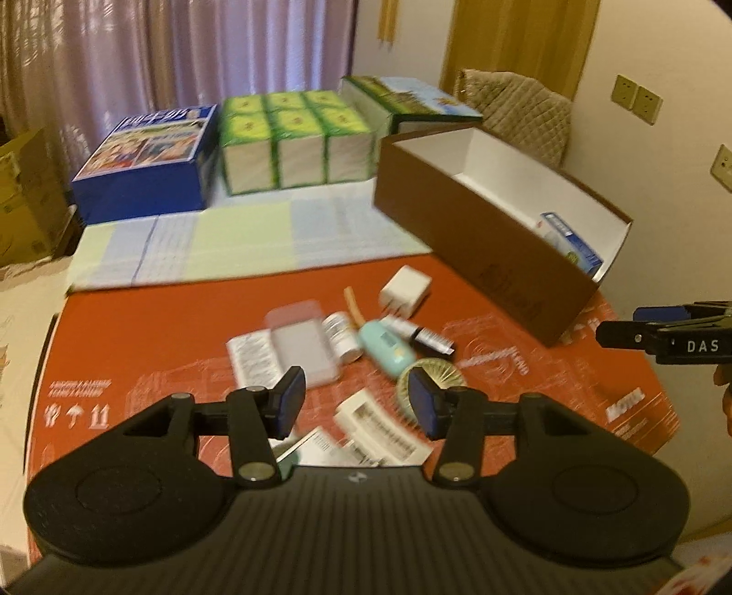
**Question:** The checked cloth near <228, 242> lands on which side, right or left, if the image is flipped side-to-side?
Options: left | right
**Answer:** right

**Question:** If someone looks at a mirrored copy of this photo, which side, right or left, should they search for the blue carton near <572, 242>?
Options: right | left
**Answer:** left

